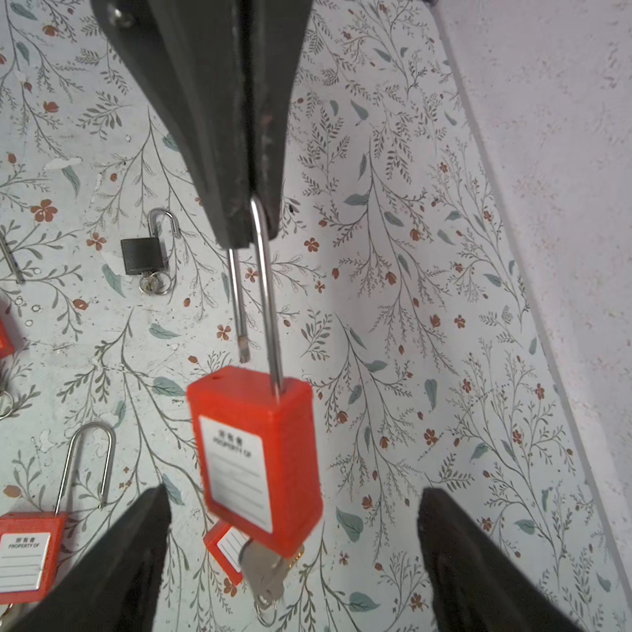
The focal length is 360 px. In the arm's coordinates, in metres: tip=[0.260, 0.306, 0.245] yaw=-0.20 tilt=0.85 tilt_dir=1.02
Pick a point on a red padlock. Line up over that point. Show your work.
Red padlock: at (259, 453)
Where the gripper would land: (283, 503)
Gap right in the picture ≈ -0.009 m
Gap up in the picture ≈ 0.013 m
Picture right, in the arm's axes = (cos(yaw), sin(yaw)) = (cos(-0.20), sin(-0.20)) = (0.980, -0.199)
Picture up, in the arm's axes = (-sin(yaw), cos(yaw)) = (0.199, 0.980)
Move = gap right × picture right + gap up × picture up = -0.009 × (0.980, -0.199) + 0.013 × (0.199, 0.980) = (-0.006, 0.015) m
Target = tip + move = (0.260, 0.306) + (-0.006, 0.015) = (0.254, 0.321) m
Length of the move = √((-0.006)² + 0.015²) = 0.016 m
Already lined up (within 0.02 m)? 0.016 < 0.02, so yes
